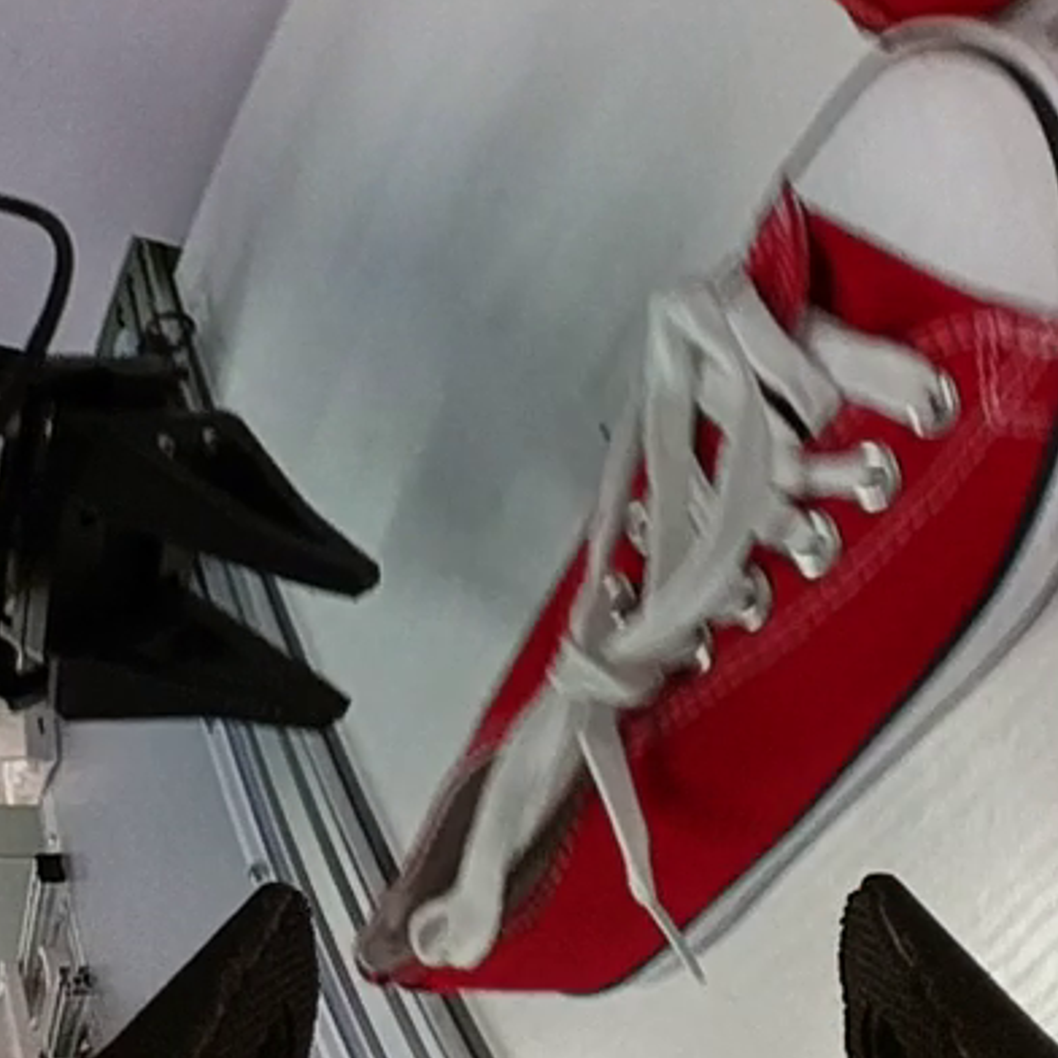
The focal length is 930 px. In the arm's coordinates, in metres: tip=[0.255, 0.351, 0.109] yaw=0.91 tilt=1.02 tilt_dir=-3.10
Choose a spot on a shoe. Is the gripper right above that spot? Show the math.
Shoe: pixel (873, 446)
Going straight down, the gripper lands at: (992, 796)
Gap right in the image ~ 0.000 m
Gap up in the image ~ 0.065 m
Image right, in the arm's axes = (cos(yaw), sin(yaw)) = (cos(0.91), sin(0.91)) = (0.614, 0.790)
Image up, in the arm's axes = (-sin(yaw), cos(yaw)) = (-0.790, 0.614)
Move = gap right * image right + gap up * image up = 0.000 * (0.614, 0.790) + 0.065 * (-0.790, 0.614) = (-0.051, 0.040) m
Target = tip + move = (0.255, 0.351) + (-0.051, 0.040) = (0.204, 0.391) m
Length of the move = sqrt((-0.051)**2 + 0.040**2) = 0.065 m
Lined up (within 0.02 m)? 0.065 >= 0.02, so no
